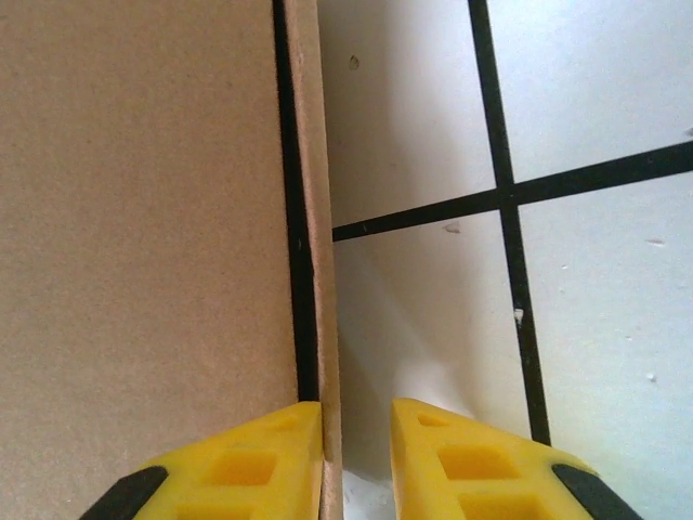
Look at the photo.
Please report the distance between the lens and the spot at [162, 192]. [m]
The depth is 0.100 meters.

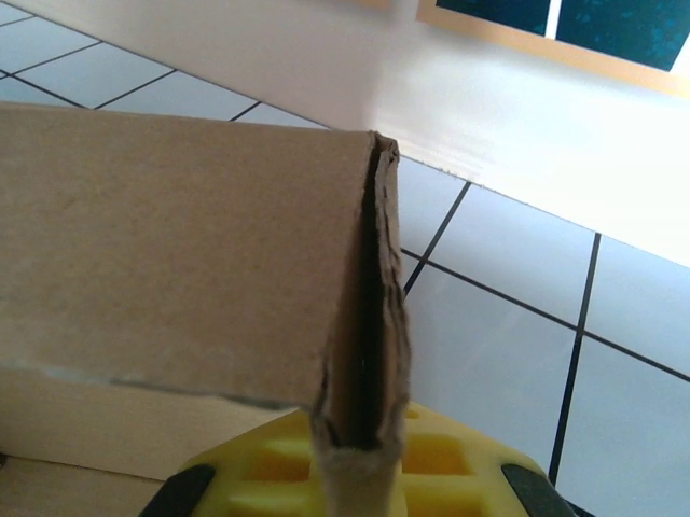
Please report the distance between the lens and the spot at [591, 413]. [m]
The depth is 0.214 meters.

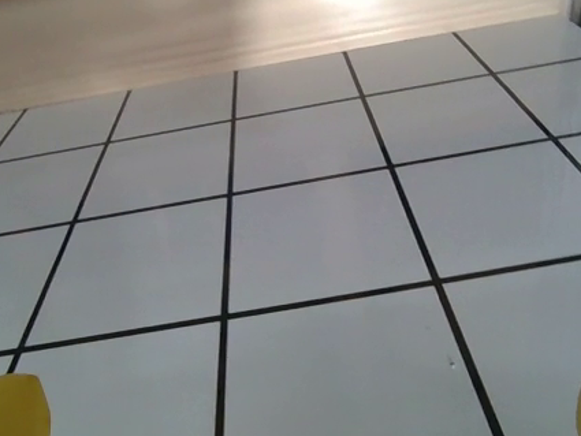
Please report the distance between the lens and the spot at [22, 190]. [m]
The depth is 0.380 meters.

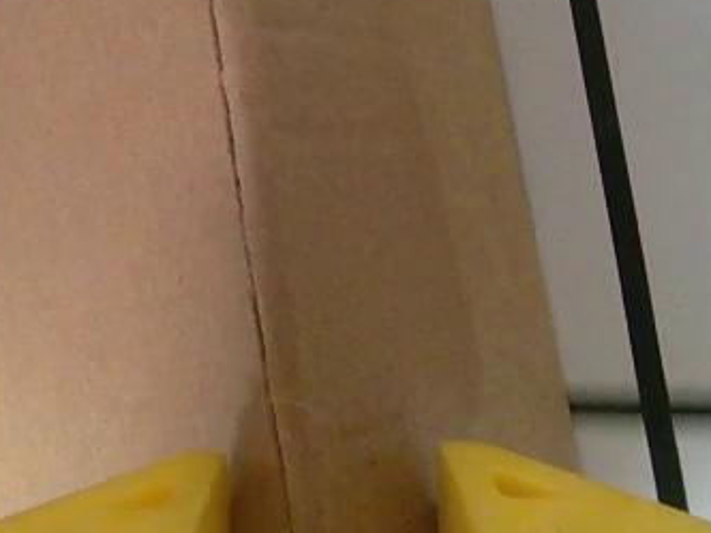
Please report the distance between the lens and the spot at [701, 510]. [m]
The depth is 0.112 meters.

